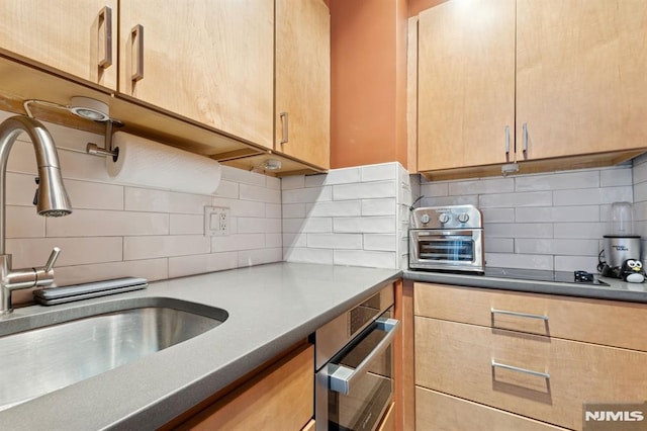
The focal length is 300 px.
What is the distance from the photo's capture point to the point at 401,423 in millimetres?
1309

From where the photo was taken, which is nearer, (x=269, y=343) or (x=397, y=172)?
(x=269, y=343)

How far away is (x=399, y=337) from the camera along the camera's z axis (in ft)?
4.33

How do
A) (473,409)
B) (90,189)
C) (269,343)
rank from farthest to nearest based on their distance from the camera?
(473,409), (90,189), (269,343)

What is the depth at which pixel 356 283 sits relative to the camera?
1.02 metres

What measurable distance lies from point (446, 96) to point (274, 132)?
35.4 inches

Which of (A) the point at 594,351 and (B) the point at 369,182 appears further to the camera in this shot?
(B) the point at 369,182

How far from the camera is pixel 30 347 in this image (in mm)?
619

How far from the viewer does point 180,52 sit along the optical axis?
0.76m

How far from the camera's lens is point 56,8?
0.55 metres

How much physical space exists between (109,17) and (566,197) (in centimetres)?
186

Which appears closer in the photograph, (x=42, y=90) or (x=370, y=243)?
(x=42, y=90)

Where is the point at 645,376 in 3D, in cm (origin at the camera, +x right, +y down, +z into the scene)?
(101, 51, 93)

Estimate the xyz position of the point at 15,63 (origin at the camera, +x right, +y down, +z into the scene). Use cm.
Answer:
(-55, -27, 53)

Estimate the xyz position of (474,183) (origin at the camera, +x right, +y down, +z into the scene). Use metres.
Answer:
(0.84, -0.18, 1.64)

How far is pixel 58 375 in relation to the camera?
2.09 ft

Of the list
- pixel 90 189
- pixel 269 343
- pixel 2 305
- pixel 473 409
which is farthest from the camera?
pixel 473 409

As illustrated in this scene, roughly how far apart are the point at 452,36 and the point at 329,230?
112 cm

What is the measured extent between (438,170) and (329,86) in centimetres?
70

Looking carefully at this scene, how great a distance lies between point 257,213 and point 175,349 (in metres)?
1.05

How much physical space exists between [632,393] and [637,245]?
0.59 meters

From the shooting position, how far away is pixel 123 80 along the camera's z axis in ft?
2.10

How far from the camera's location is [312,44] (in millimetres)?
1338
